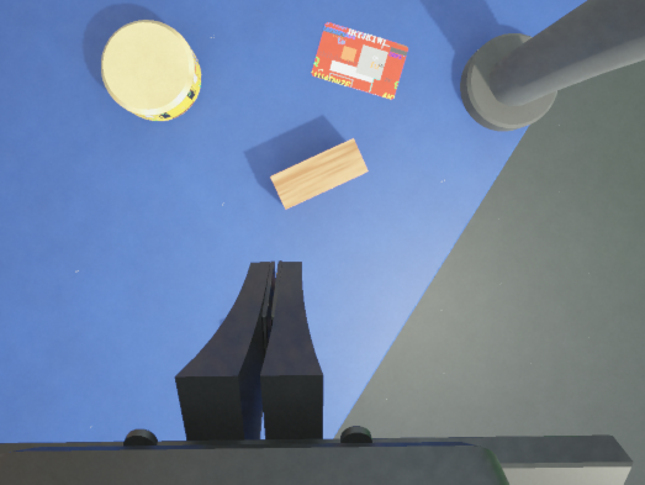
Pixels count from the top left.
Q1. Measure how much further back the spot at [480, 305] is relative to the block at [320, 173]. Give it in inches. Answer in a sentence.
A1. Behind the block at [320, 173], at a greater camera distance, sits the spot at [480, 305], by 36.4 inches.

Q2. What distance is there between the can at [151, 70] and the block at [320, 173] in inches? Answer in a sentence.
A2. The segment joining the can at [151, 70] and the block at [320, 173] has a length of 7.0 inches.

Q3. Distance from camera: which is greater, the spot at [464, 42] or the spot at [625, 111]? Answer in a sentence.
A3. Of the spot at [464, 42] and the spot at [625, 111], the one sitting further away is the spot at [625, 111].

